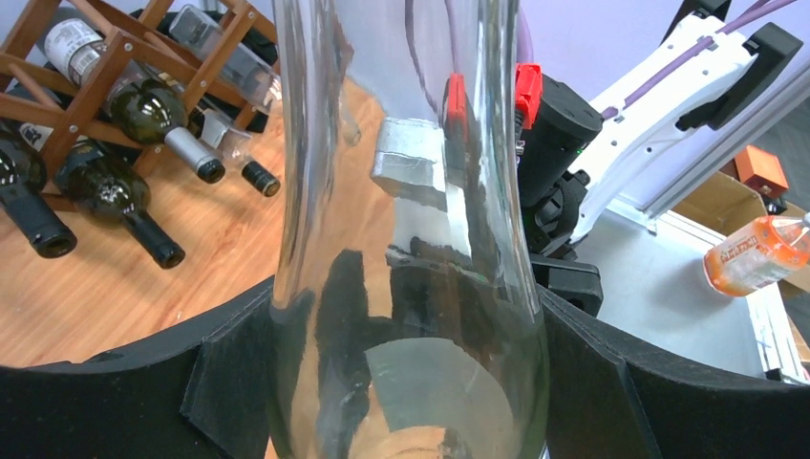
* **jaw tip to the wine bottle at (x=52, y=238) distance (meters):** 0.37
